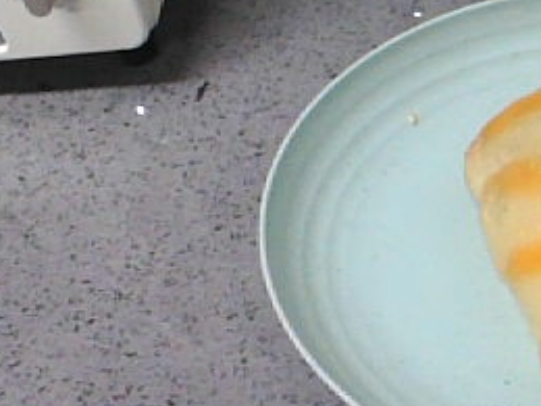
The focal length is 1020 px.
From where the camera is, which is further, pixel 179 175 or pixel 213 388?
pixel 179 175

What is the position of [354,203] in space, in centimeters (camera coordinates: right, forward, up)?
(2.9, 36.9, 0.0)

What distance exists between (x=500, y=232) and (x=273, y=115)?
4.85 inches

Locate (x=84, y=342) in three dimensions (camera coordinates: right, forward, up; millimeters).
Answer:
(-65, 352, -49)

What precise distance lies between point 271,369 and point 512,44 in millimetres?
155

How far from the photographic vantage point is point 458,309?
33.3 centimetres

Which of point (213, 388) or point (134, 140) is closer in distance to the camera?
point (213, 388)

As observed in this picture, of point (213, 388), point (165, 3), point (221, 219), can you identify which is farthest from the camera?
point (165, 3)

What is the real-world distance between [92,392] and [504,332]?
131 millimetres

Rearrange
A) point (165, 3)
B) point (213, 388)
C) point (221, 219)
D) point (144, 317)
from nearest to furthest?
1. point (213, 388)
2. point (144, 317)
3. point (221, 219)
4. point (165, 3)

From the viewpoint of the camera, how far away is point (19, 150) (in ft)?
1.402

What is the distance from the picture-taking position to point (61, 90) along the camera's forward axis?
45.0 centimetres

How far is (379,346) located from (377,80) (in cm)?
10.7

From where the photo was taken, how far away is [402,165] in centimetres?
37.8

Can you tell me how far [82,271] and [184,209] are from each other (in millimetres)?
46

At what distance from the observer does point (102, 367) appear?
344 millimetres

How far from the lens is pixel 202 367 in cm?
33.8

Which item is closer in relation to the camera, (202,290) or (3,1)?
(202,290)

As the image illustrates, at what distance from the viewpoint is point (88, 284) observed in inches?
14.60

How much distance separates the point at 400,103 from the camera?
0.392m

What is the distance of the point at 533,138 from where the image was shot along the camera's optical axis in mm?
319

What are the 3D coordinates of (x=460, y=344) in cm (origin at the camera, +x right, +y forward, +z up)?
(5.7, 32.4, -4.3)
